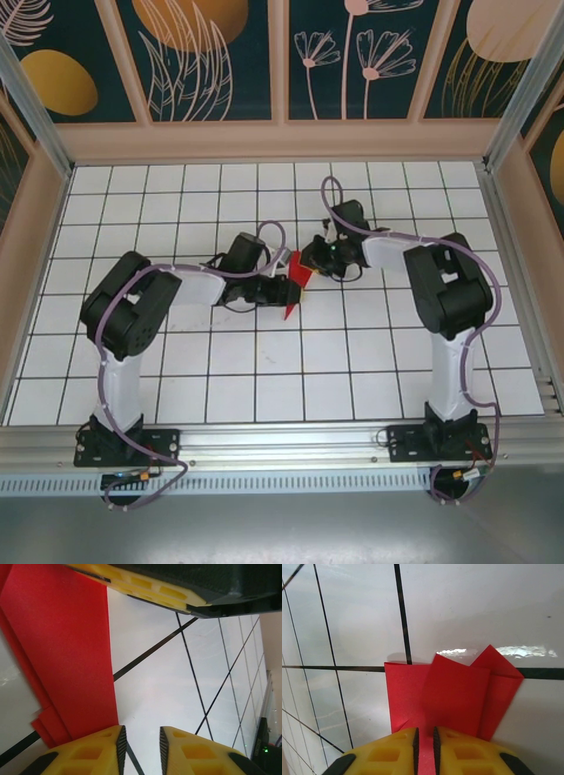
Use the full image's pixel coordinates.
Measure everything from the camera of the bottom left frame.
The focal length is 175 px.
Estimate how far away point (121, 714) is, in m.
0.10
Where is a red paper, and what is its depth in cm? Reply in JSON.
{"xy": [61, 652], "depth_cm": 7.9}
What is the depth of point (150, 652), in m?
0.13
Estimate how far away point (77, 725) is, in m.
0.08
